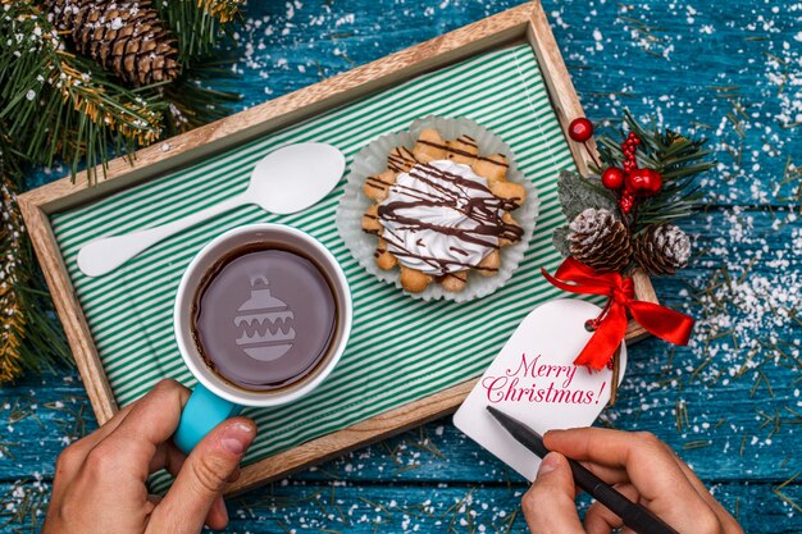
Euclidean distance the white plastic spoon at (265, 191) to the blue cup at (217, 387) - 0.11 metres
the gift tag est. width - 0.06 metres
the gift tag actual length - 0.09 metres
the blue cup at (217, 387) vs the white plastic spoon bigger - the white plastic spoon
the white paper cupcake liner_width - 0.09 metres
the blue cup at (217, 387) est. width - 0.07 metres
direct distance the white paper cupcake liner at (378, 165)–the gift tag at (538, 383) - 0.13 metres
